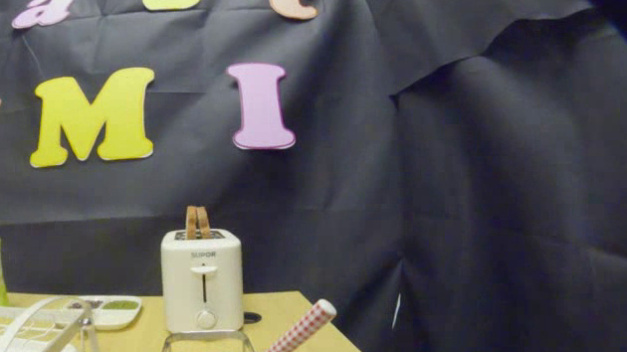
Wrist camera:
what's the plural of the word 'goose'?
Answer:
it's geese
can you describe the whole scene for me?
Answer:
a small white appliance with bread sticking out of its top sits on a light wooden table. around it are a white dish, a wire rack and a checkered roll or handle near the front. behind the table hangs a wrinkled black cloth decorated with colorful letters.
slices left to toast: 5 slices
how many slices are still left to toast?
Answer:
5 slices
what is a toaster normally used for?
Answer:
it's used to brown and crisp slices of bread with heat.
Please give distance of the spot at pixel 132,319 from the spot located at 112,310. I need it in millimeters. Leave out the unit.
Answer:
70
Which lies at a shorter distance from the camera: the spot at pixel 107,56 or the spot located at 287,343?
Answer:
spot located at 287,343
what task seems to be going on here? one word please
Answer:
toasting
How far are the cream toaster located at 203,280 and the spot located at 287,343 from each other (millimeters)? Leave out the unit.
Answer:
299
